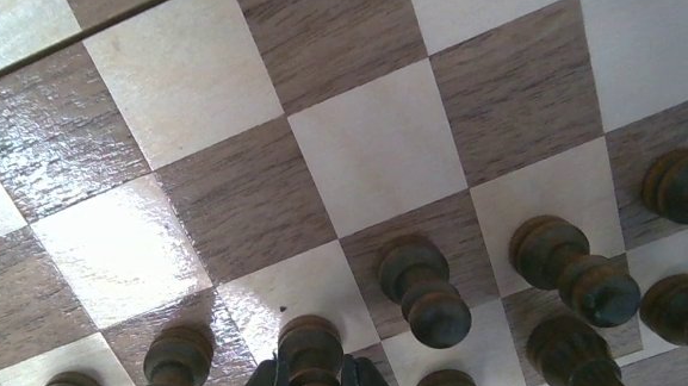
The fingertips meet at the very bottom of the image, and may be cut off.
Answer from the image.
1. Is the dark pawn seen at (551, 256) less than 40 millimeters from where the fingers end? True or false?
false
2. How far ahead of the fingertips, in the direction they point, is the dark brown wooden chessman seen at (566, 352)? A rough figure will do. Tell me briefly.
Approximately 12 millimeters.
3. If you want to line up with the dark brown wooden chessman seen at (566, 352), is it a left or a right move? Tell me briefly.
Right.
